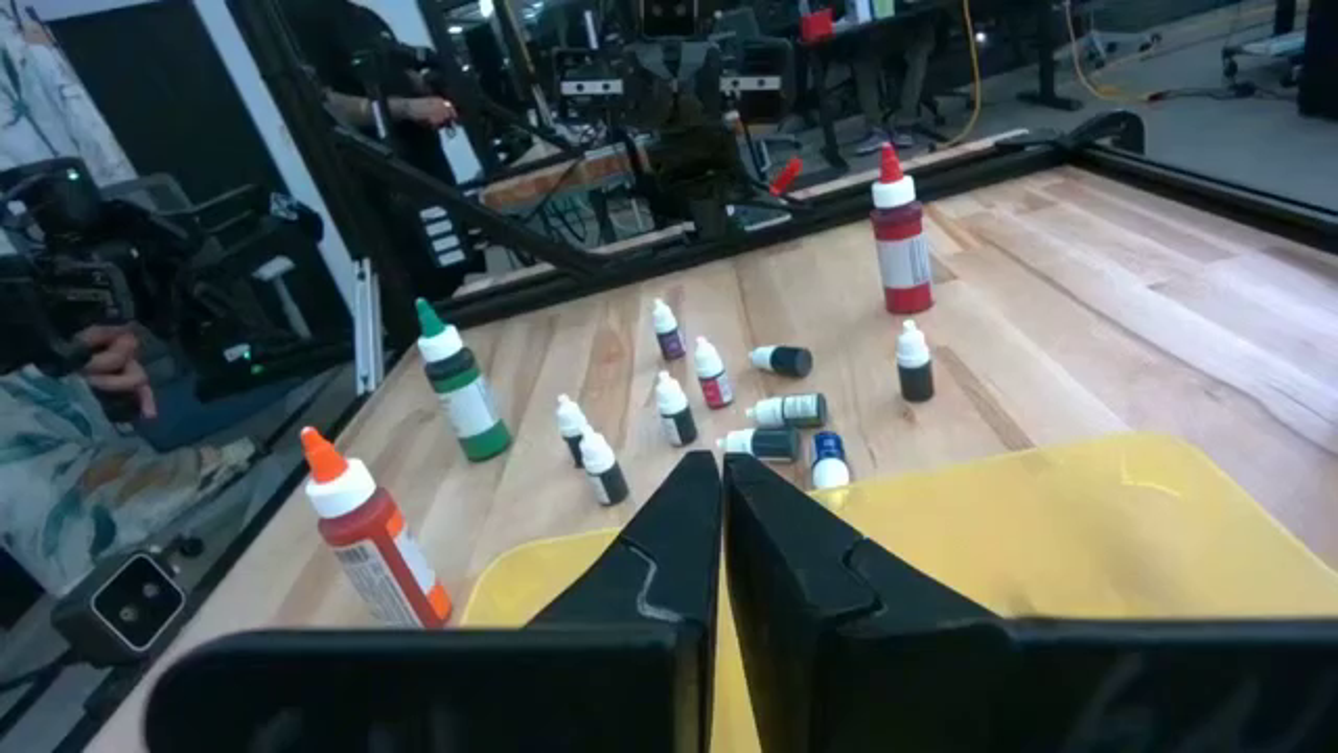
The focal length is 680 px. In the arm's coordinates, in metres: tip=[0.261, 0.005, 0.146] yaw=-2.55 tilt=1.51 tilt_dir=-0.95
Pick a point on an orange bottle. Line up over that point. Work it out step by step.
Orange bottle: pixel (364, 532)
Going straight down, the gripper lands: below the picture
Offset right in the picture: about -0.182 m
Offset up in the picture: about 0.157 m
Picture right, in the arm's axes = (cos(yaw), sin(yaw)) = (cos(-2.55), sin(-2.55)) = (-0.830, -0.558)
Picture up, in the arm's axes = (-sin(yaw), cos(yaw)) = (0.558, -0.830)
Move = offset right * picture right + offset up * picture up = -0.182 * (-0.830, -0.558) + 0.157 * (0.558, -0.830) = (0.239, -0.029) m
Goal = tip + move = (0.261, 0.005) + (0.239, -0.029) = (0.500, -0.024) m
Distance to move = sqrt(0.239^2 + (-0.029)^2) = 0.241 m
Already lined up (within 0.02 m)? 0.241 >= 0.02, so no
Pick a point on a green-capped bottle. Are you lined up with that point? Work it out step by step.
Green-capped bottle: pixel (456, 379)
Going straight down, the gripper lands: below the picture
Offset right in the picture: about -0.186 m
Offset up in the picture: about 0.322 m
Picture right, in the arm's axes = (cos(yaw), sin(yaw)) = (cos(-2.55), sin(-2.55)) = (-0.830, -0.558)
Picture up, in the arm's axes = (-sin(yaw), cos(yaw)) = (0.558, -0.830)
Move = offset right * picture right + offset up * picture up = -0.186 * (-0.830, -0.558) + 0.322 * (0.558, -0.830) = (0.334, -0.163) m
Goal = tip + move = (0.261, 0.005) + (0.334, -0.163) = (0.595, -0.158) m
Distance to move = sqrt(0.334^2 + (-0.163)^2) = 0.372 m
Lined up (within 0.02 m)? 0.372 >= 0.02, so no
